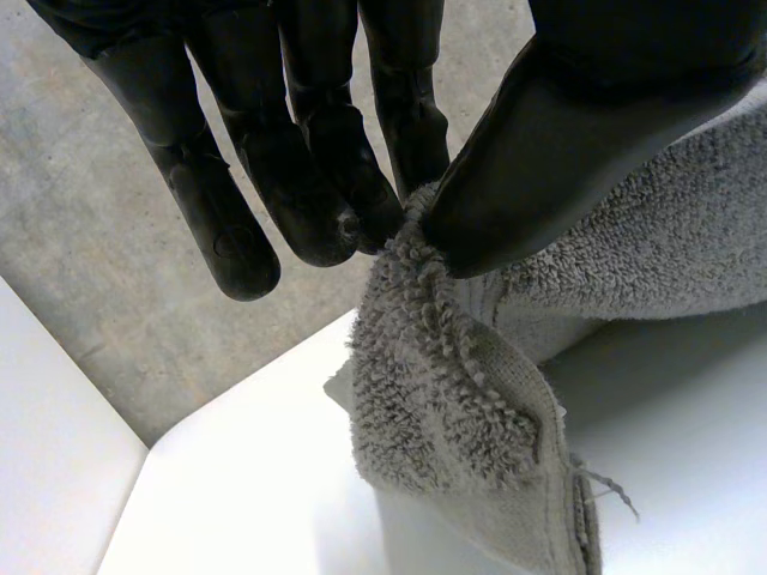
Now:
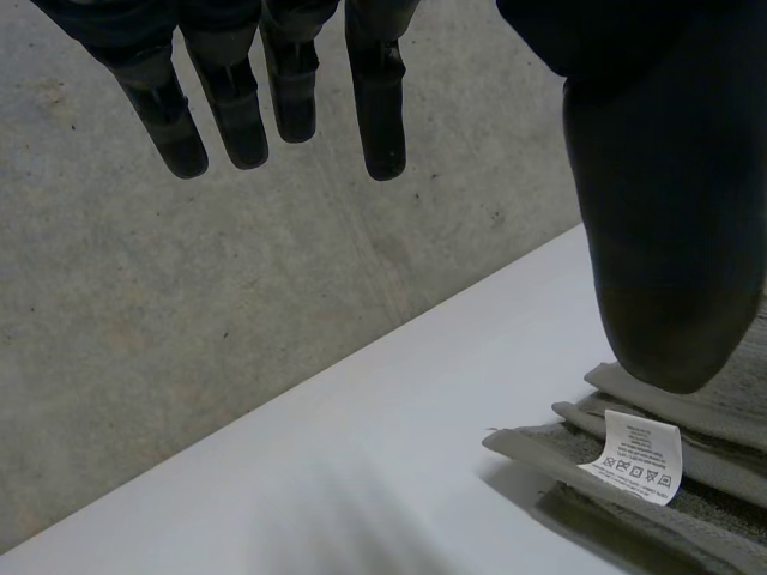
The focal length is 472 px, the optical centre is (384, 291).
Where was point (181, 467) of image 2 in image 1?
[313, 346]
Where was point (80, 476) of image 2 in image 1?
[231, 358]
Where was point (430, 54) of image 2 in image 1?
out of view
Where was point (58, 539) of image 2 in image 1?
[224, 404]
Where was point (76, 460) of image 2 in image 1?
[226, 345]
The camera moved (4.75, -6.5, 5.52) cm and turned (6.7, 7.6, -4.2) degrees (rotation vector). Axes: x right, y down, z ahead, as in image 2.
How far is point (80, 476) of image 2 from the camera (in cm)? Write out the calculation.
Match in image 1: (231, 358)
Lens distortion: small
Corrected for the turn = (231, 358) rotated by (-6.7, -7.6, 4.2) degrees = (147, 406)
Parallax in y = 406 - 476 = -70 px
Pixels from centre = 406 - 291 = 115 px
Depth = (focal length · move down - pixels from centre · move ahead) / parallax = (472 · (-6.5) - 115 · 5.52) / (-70) = (-3068 - 634.8) / (-70) = -3702.8 / (-70) = 52.9 cm
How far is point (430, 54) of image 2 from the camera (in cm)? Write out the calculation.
Match in image 1: out of view, so can't triangulate
Depth by eye ≈ 64.3 cm
